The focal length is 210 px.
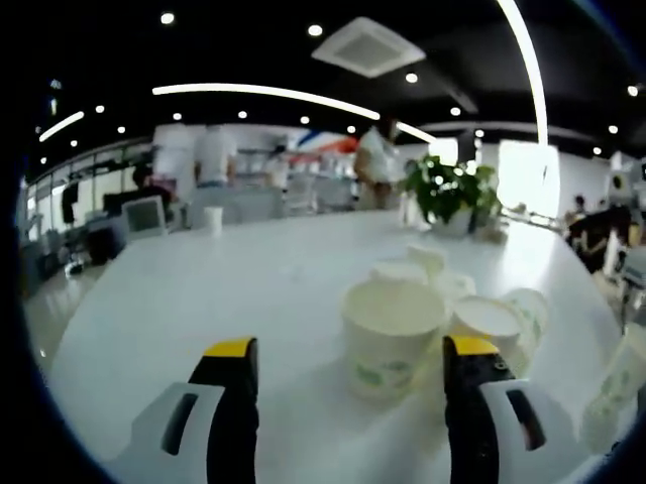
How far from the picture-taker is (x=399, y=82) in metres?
2.793

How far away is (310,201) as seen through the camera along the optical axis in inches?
103.34

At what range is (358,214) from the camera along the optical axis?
113.6 centimetres

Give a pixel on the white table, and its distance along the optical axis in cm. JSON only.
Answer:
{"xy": [202, 292], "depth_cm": 28.0}

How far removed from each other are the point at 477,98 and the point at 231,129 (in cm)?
513.2

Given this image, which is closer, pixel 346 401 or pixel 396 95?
pixel 346 401

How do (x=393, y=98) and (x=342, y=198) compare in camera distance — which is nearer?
(x=342, y=198)

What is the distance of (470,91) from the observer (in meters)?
2.479

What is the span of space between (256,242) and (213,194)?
0.441 metres

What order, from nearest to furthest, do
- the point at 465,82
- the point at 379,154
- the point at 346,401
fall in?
the point at 346,401
the point at 379,154
the point at 465,82

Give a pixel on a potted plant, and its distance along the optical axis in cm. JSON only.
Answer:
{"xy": [450, 192], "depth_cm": 63.2}

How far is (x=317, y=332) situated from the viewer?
0.733ft

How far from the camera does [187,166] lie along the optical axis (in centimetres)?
331.3

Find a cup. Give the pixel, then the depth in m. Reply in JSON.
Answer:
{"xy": [495, 320], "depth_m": 0.108}

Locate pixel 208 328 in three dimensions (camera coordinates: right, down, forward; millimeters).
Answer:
(-161, 96, 204)

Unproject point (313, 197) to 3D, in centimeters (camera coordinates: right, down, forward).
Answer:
(-37.2, -60.3, 254.3)

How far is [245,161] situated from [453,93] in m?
4.537

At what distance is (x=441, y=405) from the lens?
123 mm

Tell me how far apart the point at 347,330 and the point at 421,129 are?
19.157 feet

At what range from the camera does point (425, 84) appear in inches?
105.75
